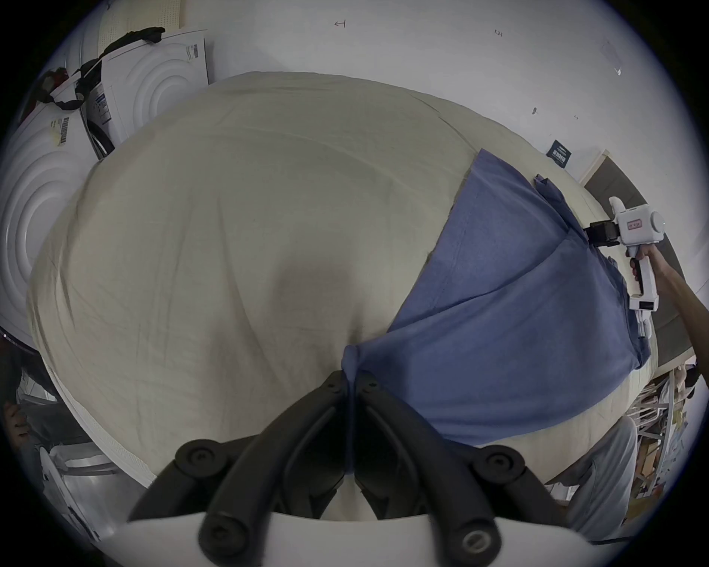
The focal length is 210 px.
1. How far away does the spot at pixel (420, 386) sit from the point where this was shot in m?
0.127
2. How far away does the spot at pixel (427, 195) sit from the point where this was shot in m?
0.190
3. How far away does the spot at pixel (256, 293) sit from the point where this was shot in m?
0.121
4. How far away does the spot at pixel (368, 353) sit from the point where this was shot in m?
0.119
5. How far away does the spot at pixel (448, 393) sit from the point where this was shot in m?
0.130
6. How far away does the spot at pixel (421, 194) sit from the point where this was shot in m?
0.189
